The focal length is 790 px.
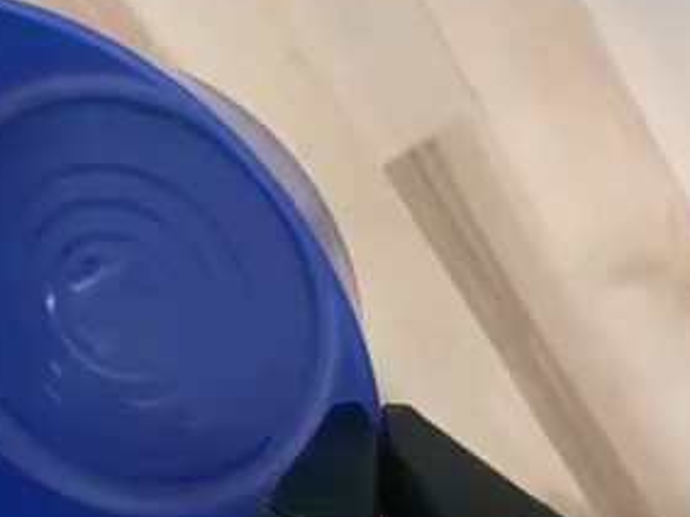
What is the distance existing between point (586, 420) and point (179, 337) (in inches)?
8.18

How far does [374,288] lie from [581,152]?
0.091 m

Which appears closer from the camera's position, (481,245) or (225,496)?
(225,496)

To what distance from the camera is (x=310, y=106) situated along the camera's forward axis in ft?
0.969

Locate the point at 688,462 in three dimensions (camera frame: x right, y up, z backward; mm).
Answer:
(129, -77, -301)

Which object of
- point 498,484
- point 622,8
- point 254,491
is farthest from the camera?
point 622,8

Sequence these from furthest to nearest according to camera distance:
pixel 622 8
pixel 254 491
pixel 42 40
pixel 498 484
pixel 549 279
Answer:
pixel 549 279 > pixel 622 8 > pixel 254 491 > pixel 42 40 > pixel 498 484

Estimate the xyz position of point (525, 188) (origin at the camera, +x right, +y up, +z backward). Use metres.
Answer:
(0.063, 0.024, -0.284)

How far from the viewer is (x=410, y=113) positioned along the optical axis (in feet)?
0.939

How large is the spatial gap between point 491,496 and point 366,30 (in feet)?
0.751

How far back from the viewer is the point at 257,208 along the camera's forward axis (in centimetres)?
13.4

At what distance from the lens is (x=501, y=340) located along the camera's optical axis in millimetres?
305

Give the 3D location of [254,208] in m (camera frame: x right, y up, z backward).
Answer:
(-0.015, 0.008, -0.134)

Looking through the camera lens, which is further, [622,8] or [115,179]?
[622,8]

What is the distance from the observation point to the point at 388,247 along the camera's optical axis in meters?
0.305

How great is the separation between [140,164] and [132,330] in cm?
3.2

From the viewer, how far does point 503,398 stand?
313 millimetres

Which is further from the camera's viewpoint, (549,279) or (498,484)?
(549,279)

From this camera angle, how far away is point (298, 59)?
0.954 feet

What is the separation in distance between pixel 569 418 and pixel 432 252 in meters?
0.084

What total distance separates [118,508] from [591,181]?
0.194 meters

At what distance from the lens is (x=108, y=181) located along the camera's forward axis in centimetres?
13.9

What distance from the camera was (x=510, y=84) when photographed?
0.274 meters
